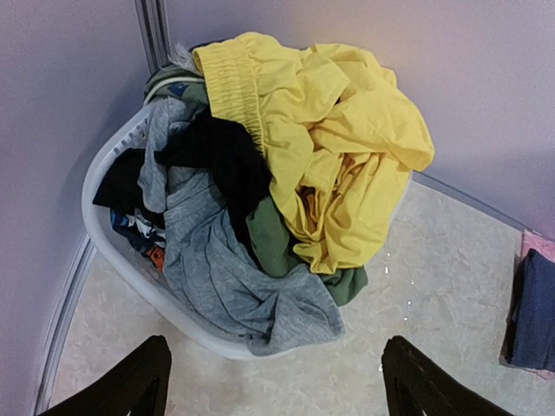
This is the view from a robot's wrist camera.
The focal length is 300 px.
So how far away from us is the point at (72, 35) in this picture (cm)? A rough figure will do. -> 23
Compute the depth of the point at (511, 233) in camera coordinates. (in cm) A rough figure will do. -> 51
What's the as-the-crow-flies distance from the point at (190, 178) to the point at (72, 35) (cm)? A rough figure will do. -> 22
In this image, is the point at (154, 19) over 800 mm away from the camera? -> no
